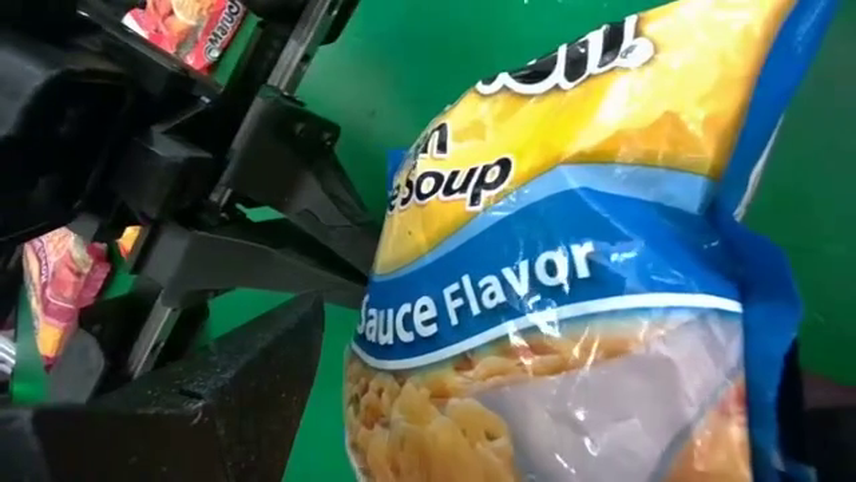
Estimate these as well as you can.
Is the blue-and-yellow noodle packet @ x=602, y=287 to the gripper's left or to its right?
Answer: In this image, the blue-and-yellow noodle packet @ x=602, y=287 sits on the gripper's right.
